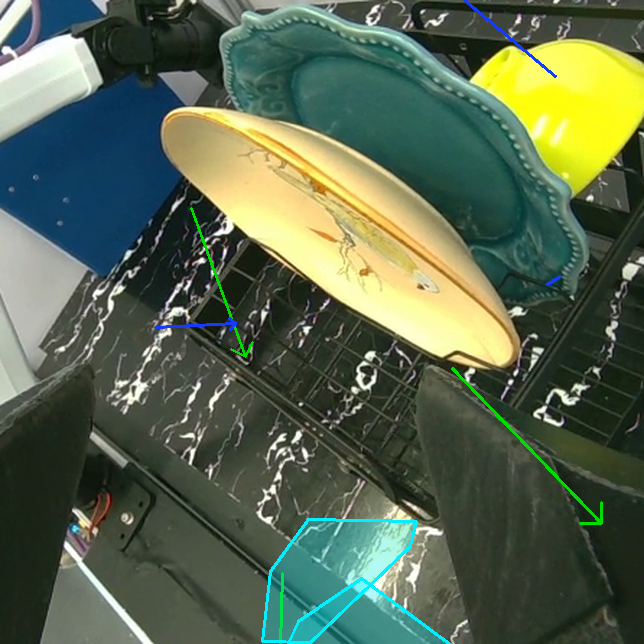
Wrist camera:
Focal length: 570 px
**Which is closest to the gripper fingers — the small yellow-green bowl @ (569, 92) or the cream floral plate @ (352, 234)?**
the cream floral plate

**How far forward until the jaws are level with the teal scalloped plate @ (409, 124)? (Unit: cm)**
14 centimetres

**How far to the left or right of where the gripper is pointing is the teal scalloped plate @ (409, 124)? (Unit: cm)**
right: 7 centimetres

